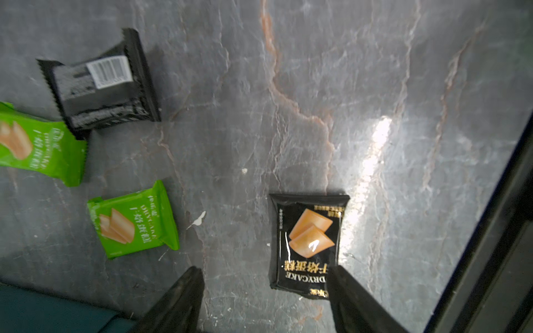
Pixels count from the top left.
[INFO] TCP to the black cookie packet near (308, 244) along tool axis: 2.9cm
